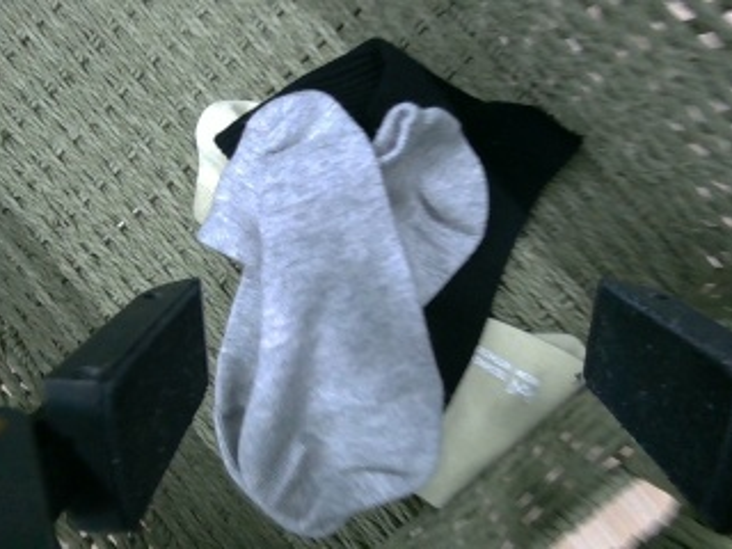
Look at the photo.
the grey sock at (339,309) z distance from camera: 6 inches
the black sock at (511,149) z distance from camera: 8 inches
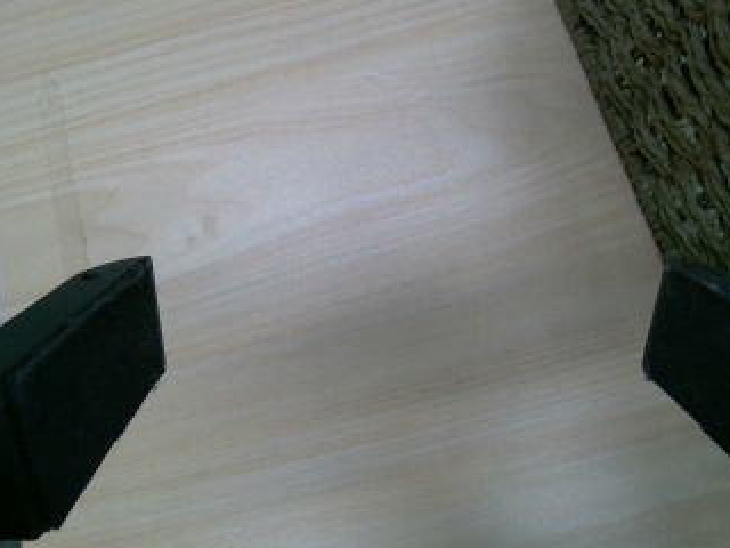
the surface at (528,398) z distance from camera: 6 inches
the surface at (302,503) z distance from camera: 6 inches
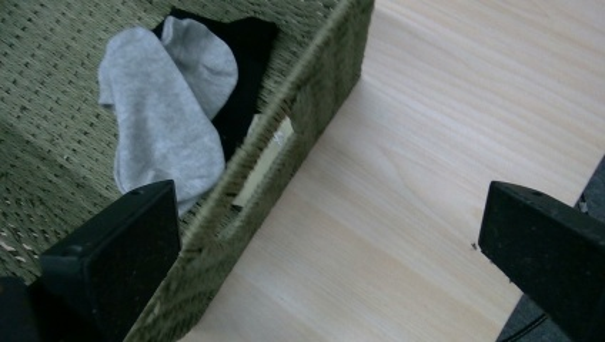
the grey sock at (160,121) z distance from camera: 8 inches
the surface at (455,205) z distance from camera: 9 inches
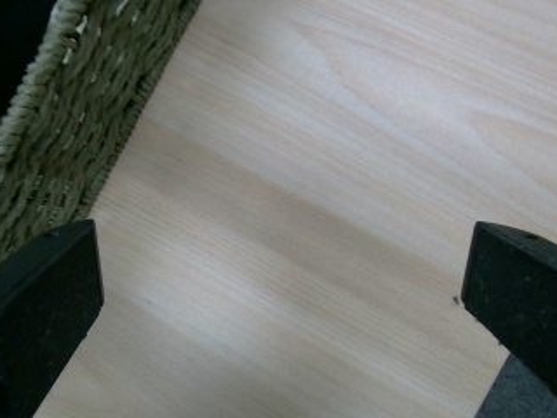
the surface at (9,68) z distance from camera: 6 inches
the surface at (187,143) z distance from camera: 7 inches
